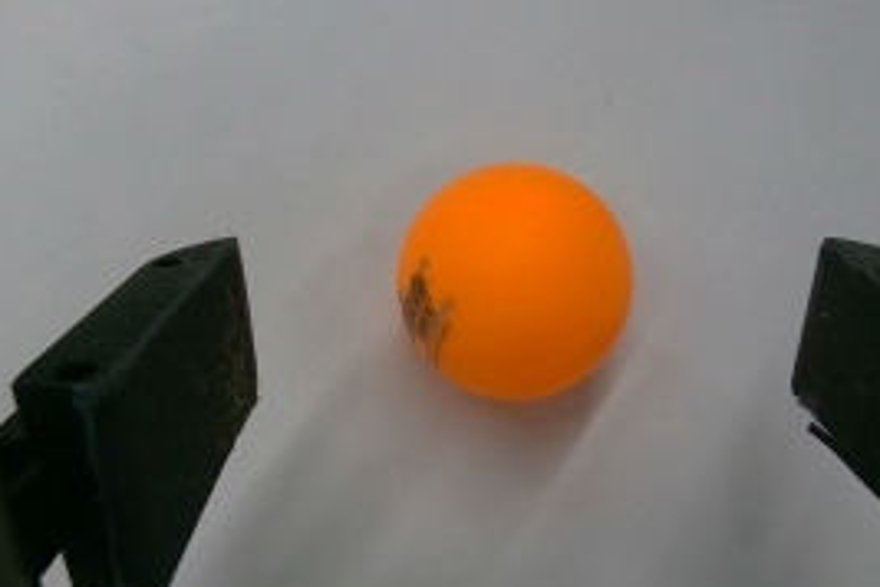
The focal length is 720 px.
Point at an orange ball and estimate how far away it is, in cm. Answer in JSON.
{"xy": [515, 281], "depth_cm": 10.5}
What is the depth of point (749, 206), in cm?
15.8
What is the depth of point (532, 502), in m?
0.129
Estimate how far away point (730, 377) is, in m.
0.142
